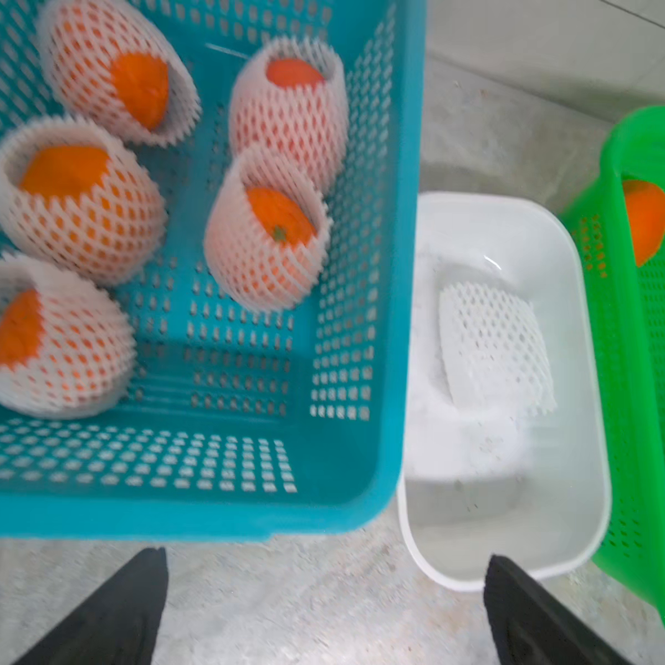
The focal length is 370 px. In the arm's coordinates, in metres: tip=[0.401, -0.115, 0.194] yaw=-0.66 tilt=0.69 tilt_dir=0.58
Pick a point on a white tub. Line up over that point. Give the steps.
White tub: at (447, 582)
Where the gripper would land: (287, 499)
Error right in the picture ≈ 0.105 m
Error up in the picture ≈ -0.059 m
Picture right, in the arm's axes = (cos(yaw), sin(yaw)) = (cos(-0.66), sin(-0.66)) = (0.790, -0.613)
Picture up, in the arm's axes = (-sin(yaw), cos(yaw)) = (0.613, 0.790)
Move = error right · picture right + error up · picture up = 0.105 · (0.790, -0.613) + (-0.059) · (0.613, 0.790) = (0.047, -0.111) m
New position = tip + move = (0.401, -0.115) + (0.047, -0.111) = (0.448, -0.226) m
Distance to move = √(0.047² + (-0.111)²) = 0.121 m
Lined up before moving (within 0.02 m)? 0.121 ≥ 0.02, so no
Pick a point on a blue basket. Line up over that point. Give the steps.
Blue basket: at (360, 287)
Where the gripper would land: (287, 499)
Error right in the picture ≈ 0.045 m
Error up in the picture ≈ 0.105 m
Picture right, in the arm's axes = (cos(yaw), sin(yaw)) = (cos(-0.66), sin(-0.66)) = (0.790, -0.613)
Picture up, in the arm's axes = (-sin(yaw), cos(yaw)) = (0.613, 0.790)
Move = error right · picture right + error up · picture up = 0.045 · (0.790, -0.613) + 0.105 · (0.613, 0.790) = (0.100, 0.055) m
New position = tip + move = (0.401, -0.115) + (0.100, 0.055) = (0.501, -0.060) m
Distance to move = √(0.100² + 0.055²) = 0.114 m
Lined up before moving (within 0.02 m)? 0.114 ≥ 0.02, so no
